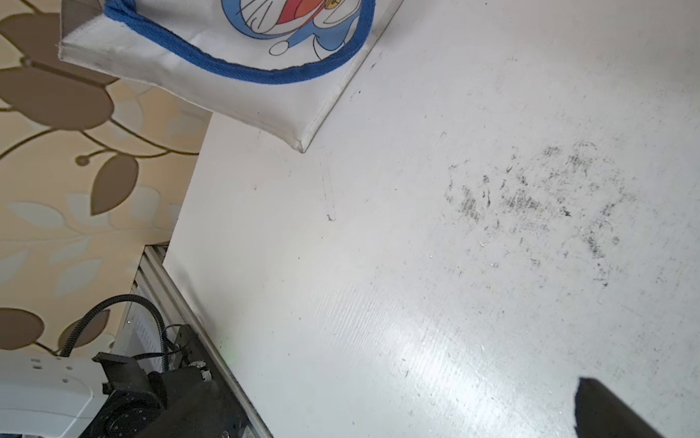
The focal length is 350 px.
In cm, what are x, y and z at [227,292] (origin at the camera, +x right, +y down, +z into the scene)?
(-18.0, 10.2, 55.8)

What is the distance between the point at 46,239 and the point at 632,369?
2.679 ft

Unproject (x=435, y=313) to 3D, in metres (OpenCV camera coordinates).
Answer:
(0.081, 0.081, 0.322)

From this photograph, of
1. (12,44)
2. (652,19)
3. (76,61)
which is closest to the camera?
(652,19)

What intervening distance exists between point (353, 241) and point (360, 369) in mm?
125

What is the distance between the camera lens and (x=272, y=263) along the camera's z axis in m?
0.493

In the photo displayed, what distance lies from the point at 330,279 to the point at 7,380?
0.307 metres

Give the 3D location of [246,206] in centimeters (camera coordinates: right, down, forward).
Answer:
(-15.0, -1.8, 54.5)

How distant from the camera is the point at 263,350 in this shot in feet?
1.604

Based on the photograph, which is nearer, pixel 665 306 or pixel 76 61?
pixel 665 306

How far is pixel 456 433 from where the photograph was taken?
301 mm

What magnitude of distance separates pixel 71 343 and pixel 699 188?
28.71 inches

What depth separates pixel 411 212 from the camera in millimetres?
349

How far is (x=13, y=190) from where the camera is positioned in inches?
23.29

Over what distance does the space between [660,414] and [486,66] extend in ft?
0.915

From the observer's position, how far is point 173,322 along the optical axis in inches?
25.75

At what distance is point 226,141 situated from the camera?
60.2 centimetres

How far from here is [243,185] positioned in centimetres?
55.6

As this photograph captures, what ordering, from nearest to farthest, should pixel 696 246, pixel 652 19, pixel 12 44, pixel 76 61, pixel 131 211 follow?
pixel 696 246 → pixel 652 19 → pixel 76 61 → pixel 12 44 → pixel 131 211

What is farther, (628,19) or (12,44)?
(12,44)

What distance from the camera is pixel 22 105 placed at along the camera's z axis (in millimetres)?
548

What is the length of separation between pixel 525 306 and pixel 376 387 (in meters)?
0.173

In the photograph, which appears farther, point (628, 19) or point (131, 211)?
point (131, 211)
